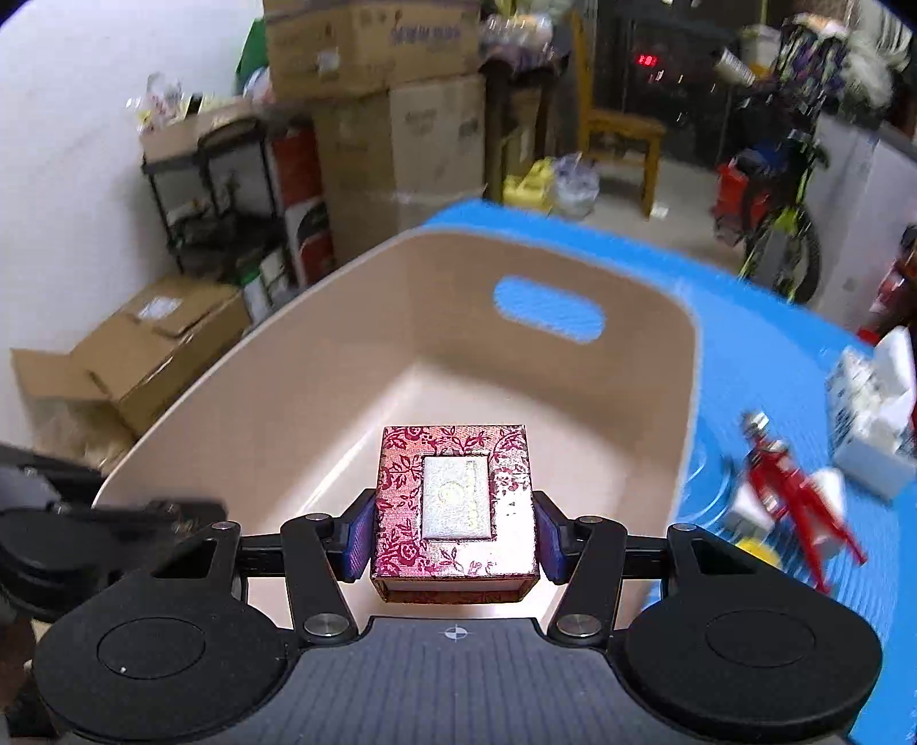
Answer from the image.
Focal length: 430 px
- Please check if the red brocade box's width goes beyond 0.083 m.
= No
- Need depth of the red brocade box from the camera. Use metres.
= 0.119
